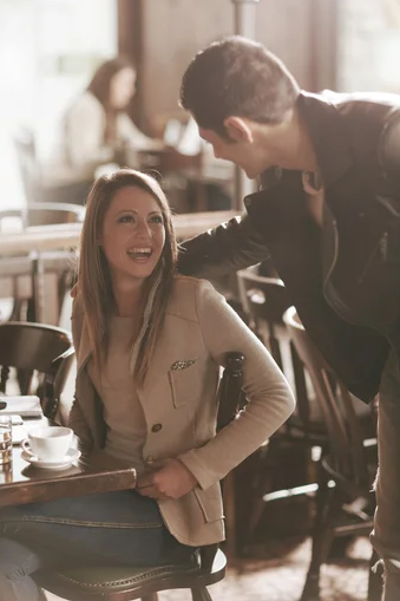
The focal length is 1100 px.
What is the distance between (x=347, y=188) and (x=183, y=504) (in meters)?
0.70

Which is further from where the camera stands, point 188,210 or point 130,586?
point 188,210

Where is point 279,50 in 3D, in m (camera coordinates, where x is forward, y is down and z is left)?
(10.43, -2.36, -0.75)

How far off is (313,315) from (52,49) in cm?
861

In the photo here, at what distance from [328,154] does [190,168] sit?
6.68 metres

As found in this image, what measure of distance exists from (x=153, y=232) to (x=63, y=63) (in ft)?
27.1

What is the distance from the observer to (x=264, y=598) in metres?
3.00

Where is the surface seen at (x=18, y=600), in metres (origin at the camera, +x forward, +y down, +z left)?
(2.02, 0.55, 0.33)

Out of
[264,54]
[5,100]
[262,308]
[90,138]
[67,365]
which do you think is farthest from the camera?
[5,100]

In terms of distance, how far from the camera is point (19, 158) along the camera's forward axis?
7970 millimetres

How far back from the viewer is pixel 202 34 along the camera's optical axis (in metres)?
10.2

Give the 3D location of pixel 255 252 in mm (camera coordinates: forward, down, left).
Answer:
(2438, -107, -122)

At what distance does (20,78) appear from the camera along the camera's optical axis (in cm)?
1021

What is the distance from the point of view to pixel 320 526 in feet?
10.5

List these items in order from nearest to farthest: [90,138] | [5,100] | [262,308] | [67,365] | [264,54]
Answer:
[264,54] → [67,365] → [262,308] → [90,138] → [5,100]

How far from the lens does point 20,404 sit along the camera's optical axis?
7.73ft

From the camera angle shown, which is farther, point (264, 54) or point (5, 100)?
point (5, 100)

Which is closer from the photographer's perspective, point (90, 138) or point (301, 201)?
point (301, 201)

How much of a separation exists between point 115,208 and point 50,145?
7.80 meters

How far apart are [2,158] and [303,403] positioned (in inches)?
284

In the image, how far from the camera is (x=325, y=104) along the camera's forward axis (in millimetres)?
2045

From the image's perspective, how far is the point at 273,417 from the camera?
7.17 ft

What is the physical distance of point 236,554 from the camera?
10.8 feet
